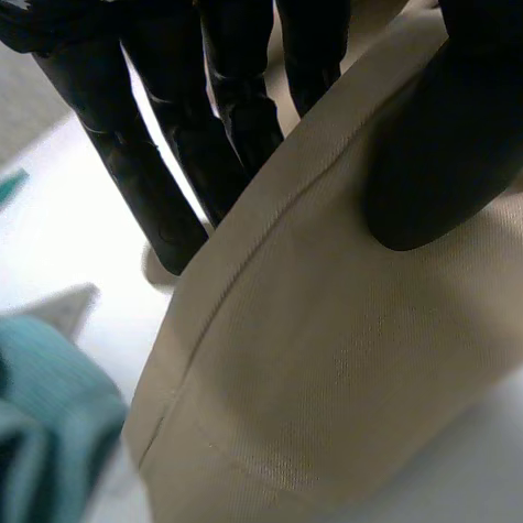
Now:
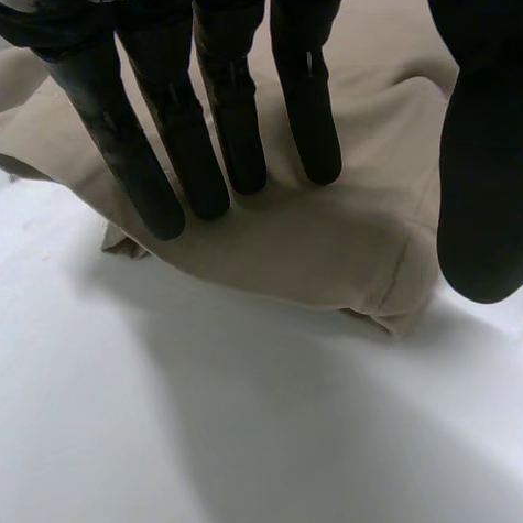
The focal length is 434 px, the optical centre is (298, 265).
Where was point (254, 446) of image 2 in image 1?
out of view
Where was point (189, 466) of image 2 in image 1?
out of view
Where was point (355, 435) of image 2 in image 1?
out of view
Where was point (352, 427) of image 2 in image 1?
out of view
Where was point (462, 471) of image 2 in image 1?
out of view
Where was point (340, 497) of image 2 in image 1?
out of view
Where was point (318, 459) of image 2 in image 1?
out of view
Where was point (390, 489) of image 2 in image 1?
out of view
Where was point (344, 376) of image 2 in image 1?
out of view
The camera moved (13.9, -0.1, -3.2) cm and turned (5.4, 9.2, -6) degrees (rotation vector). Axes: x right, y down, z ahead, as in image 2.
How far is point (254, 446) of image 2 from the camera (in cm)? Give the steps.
In image 1: out of view, so can't triangulate
Depth ≈ 13.6 cm
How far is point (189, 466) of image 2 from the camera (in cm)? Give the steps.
In image 1: out of view, so can't triangulate
Depth ≈ 13.4 cm
